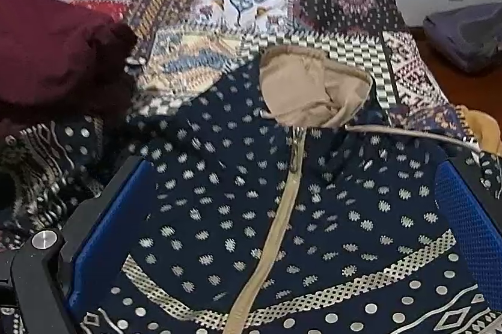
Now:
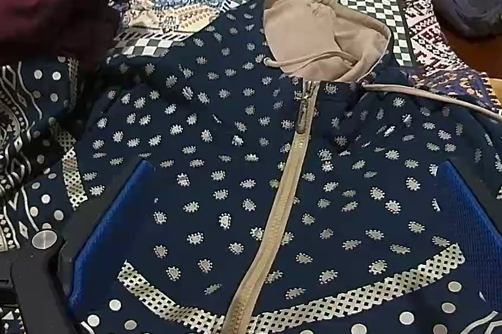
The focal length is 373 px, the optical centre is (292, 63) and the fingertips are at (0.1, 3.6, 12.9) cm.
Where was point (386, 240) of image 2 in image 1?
[359, 251]
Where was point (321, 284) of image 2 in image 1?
[304, 286]
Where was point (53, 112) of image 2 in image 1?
[84, 162]
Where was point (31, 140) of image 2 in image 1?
[66, 185]
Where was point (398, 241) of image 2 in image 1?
[368, 251]
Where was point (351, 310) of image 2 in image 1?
[326, 303]
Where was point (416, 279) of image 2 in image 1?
[381, 279]
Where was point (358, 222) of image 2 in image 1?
[337, 239]
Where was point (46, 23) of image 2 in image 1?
[74, 89]
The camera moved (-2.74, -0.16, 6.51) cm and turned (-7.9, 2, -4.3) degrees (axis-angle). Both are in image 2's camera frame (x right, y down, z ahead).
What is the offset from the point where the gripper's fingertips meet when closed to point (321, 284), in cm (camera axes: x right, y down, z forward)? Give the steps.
In image 1: (304, 286)
Lens distortion: too large to triangulate
Depth by eye ~ 18.9 cm
Right of the camera ~ 1.7 cm
Down from the camera ~ 12.9 cm
From the fingertips = (right, down, depth) - fingertips = (1.7, 12.9, 18.9) - (0.1, 3.6, 12.9) = (1.6, 9.3, 6.0) cm
Between the fingers? no
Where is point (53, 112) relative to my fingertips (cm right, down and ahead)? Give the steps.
In image 1: (84, 162)
Lens distortion: too large to triangulate
Depth by eye ~ 28.2 cm
Right of the camera ~ -21.4 cm
Down from the camera ~ 4.4 cm
From the fingertips = (right, down, depth) - fingertips = (-21.4, 4.4, 28.2) - (0.1, 3.6, 12.9) = (-21.5, 0.8, 15.3) cm
Between the fingers? no
